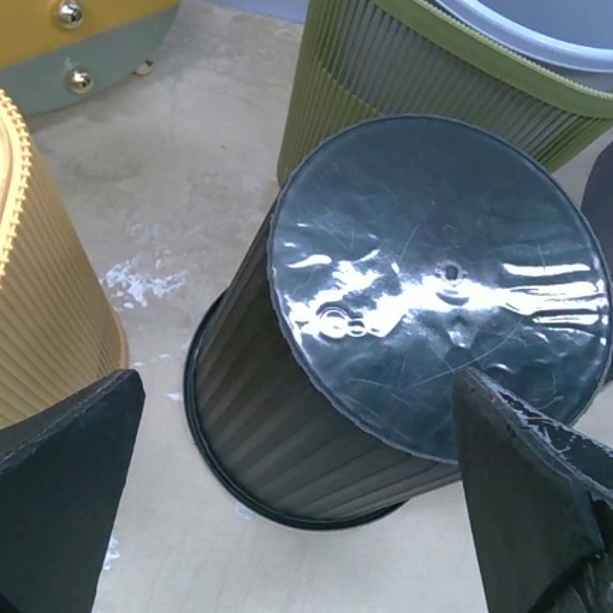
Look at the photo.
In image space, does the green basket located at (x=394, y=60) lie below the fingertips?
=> no
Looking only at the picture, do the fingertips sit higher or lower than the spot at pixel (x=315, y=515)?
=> higher
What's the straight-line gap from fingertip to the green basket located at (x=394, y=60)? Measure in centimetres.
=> 28.3
